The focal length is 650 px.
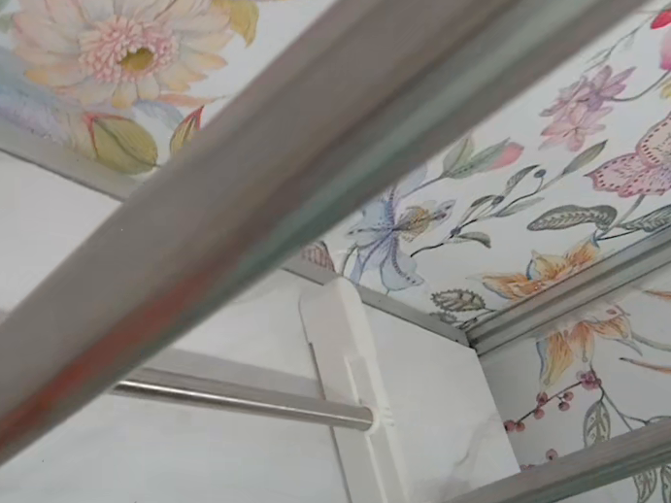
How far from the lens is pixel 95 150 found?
45.9cm

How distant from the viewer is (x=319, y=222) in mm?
90

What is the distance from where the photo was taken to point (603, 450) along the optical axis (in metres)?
0.416

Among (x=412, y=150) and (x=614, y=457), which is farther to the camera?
(x=614, y=457)

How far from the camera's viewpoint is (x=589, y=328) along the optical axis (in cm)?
87.4

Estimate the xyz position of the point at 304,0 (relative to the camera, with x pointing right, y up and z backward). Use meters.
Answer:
(-0.023, 0.154, -0.427)

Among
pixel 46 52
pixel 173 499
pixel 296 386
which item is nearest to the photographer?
pixel 173 499

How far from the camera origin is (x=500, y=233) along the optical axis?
0.755 m

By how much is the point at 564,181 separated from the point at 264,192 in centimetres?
66.4

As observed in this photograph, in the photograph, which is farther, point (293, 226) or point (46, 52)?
point (46, 52)

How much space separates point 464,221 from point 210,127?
0.648 m

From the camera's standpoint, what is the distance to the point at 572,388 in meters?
0.865

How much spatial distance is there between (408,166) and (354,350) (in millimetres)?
448

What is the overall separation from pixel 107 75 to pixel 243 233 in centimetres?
37.2

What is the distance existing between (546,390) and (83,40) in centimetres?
71.3

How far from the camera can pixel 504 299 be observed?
0.894m

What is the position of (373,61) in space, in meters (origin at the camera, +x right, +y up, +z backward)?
(0.004, 0.020, -0.075)

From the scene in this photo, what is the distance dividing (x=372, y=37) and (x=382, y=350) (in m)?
0.593

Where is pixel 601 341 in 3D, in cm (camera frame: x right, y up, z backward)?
(32.5, -10.4, -86.2)

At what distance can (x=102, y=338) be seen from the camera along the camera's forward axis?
10.1cm

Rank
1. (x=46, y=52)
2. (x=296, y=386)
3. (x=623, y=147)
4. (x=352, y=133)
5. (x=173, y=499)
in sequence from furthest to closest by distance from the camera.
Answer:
(x=623, y=147) > (x=296, y=386) > (x=46, y=52) > (x=173, y=499) > (x=352, y=133)

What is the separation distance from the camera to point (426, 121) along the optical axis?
0.079 metres

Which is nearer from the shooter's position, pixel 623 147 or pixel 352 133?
pixel 352 133
